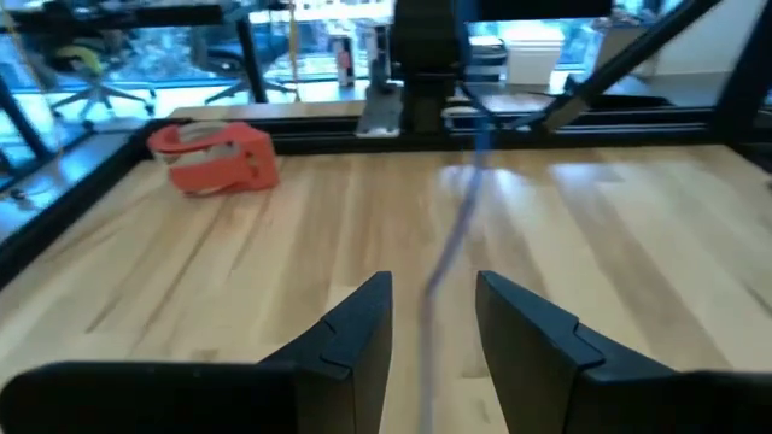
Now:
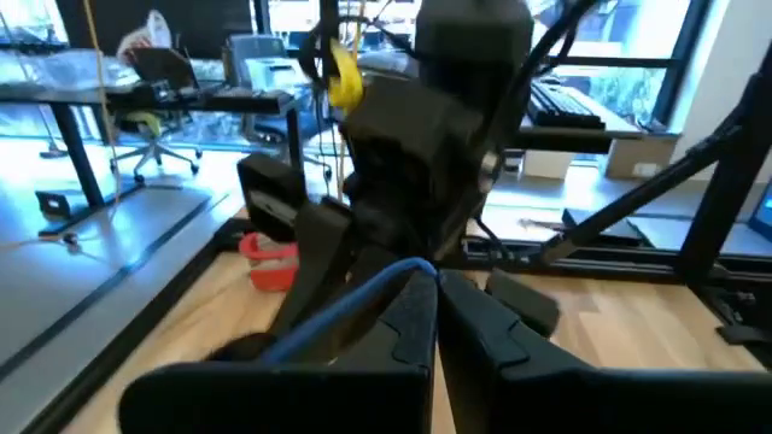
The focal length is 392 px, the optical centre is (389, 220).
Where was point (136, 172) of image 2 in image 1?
[84, 118]
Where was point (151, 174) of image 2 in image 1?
[102, 118]
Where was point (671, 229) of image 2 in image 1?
hidden
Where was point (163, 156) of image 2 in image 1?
[111, 98]
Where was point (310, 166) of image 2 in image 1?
[276, 95]
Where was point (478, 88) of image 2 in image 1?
moved
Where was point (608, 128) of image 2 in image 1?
out of view
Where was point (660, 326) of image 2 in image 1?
[699, 188]
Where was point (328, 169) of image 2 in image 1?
[296, 95]
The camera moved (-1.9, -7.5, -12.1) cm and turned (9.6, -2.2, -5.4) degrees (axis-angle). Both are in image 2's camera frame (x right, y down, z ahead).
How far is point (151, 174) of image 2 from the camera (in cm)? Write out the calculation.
In image 1: (102, 118)
Lens distortion: small
Corrected for the turn = (102, 118) rotated by (-9.6, 2.2, 5.4) degrees = (141, 163)
Disparity in y = 163 - 174 = -11 px
Pixels from centre = 163 - 220 = -57 px
Depth = (focal length * move down - pixels from centre * move ahead) / disparity = (392 * (-7.5) - (-57) * (-12.1)) / (-11) = (-2940 - 689.7) / (-11) = -3629.7 / (-11) = 330.0 cm
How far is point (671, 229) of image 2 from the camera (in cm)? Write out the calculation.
In image 1: hidden, so can't triangulate
Depth ≈ 243.5 cm
